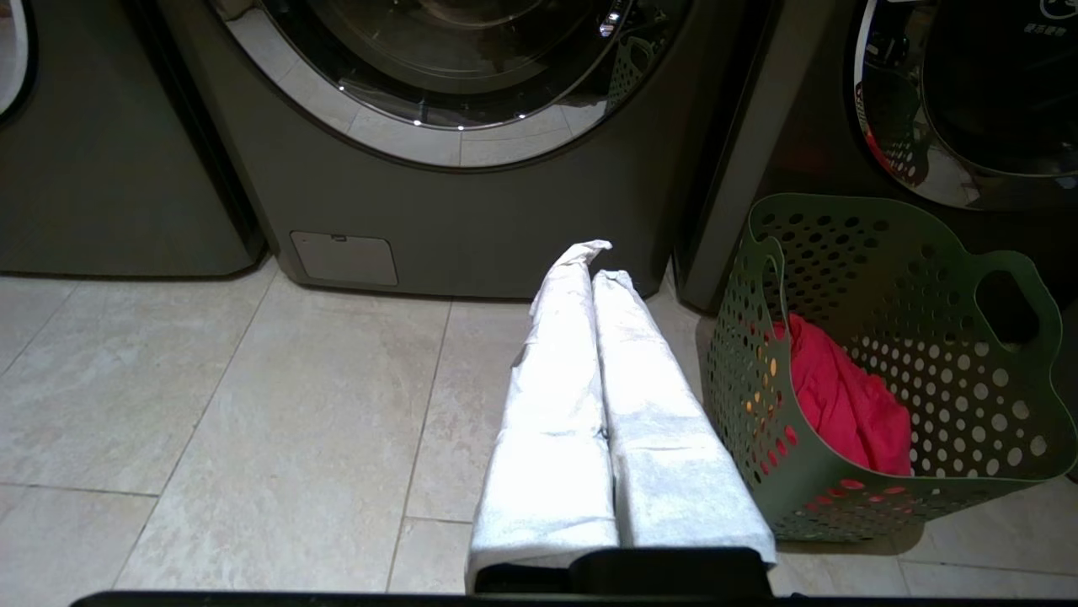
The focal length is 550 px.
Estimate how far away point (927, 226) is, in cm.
71.9
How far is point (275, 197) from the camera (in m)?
0.830
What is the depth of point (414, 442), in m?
0.827
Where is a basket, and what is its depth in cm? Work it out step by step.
Pixel: (927, 363)
Opposite edges: (857, 197), (907, 523)
Span in the image = √((907 − 857)² + (523 − 197)²) = 330 px
Physical span ≈ 41.5 cm
Distance = focal length × physical span ÷ span in the image = 550 × 41.5 ÷ 330 = 69.2 cm
